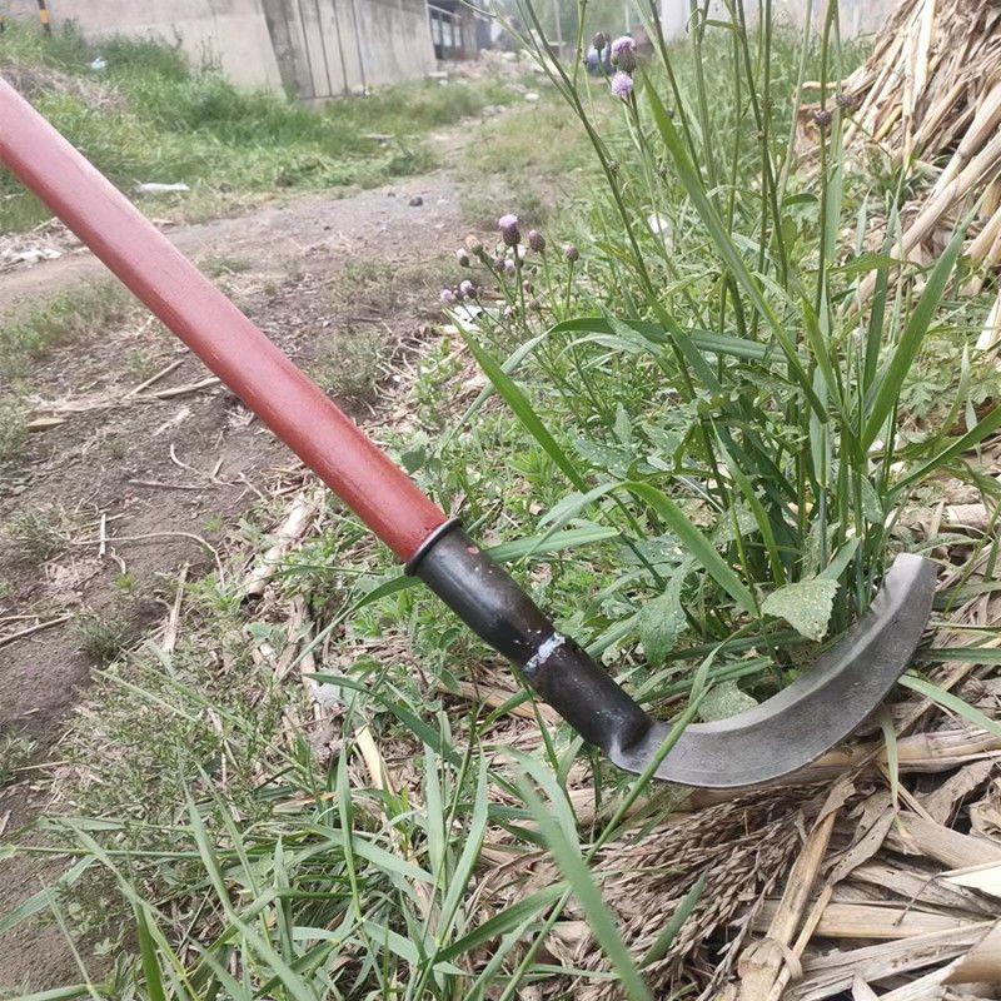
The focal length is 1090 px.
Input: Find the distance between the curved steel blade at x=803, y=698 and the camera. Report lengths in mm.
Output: 646 mm
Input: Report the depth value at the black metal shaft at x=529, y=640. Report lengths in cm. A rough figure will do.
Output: 65 cm
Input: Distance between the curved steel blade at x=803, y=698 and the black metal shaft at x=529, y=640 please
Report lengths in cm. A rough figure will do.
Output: 17 cm
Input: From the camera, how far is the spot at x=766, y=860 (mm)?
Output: 652 mm
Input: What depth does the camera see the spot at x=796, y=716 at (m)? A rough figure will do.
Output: 0.64 m
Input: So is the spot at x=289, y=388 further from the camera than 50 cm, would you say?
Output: Yes
